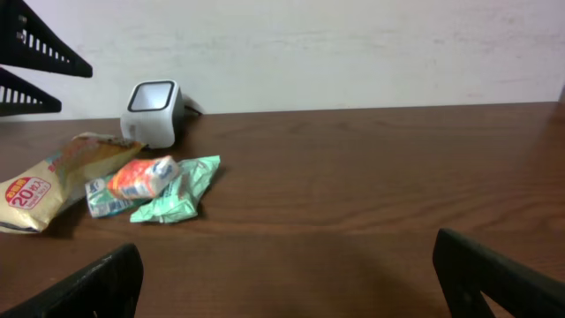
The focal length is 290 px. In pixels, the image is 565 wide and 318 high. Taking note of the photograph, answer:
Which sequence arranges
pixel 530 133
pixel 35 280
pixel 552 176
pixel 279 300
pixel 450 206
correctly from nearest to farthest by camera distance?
pixel 279 300 < pixel 35 280 < pixel 450 206 < pixel 552 176 < pixel 530 133

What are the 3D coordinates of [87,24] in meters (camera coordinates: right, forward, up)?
(-0.358, 0.529, 0.249)

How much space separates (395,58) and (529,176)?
29.4 centimetres

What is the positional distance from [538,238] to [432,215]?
100mm

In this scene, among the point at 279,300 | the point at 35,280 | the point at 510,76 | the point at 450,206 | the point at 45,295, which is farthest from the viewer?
the point at 510,76

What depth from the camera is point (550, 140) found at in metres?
0.46

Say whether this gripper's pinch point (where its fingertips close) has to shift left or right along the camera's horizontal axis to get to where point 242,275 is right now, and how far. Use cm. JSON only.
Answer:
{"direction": "left", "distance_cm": 3.6}

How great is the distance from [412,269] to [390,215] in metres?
0.07

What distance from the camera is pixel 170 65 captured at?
56.4 cm

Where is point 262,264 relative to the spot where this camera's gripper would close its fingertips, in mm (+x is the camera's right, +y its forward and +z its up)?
(-17, 188, -71)

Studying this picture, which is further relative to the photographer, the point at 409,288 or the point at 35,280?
the point at 35,280

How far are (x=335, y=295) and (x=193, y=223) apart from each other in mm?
178

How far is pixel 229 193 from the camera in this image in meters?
0.38

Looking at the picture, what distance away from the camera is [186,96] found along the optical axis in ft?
1.96

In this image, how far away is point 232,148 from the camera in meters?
0.48

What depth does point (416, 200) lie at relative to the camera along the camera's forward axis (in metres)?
0.35

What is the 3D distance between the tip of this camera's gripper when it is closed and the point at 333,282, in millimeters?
192

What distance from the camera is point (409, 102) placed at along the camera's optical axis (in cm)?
59.3

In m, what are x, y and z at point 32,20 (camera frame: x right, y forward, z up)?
(-0.203, 0.233, 0.113)

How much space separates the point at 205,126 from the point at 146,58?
17.5 cm

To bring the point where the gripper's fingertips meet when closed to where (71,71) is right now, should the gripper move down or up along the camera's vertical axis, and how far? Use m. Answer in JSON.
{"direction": "up", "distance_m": 0.111}

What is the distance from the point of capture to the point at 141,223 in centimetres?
34.4

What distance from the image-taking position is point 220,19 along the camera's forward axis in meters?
0.52

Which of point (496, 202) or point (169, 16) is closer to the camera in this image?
point (496, 202)

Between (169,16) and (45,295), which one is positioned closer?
(45,295)

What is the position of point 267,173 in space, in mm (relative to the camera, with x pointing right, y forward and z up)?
(-19, 417, -23)

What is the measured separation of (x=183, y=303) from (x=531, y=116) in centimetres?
66.1
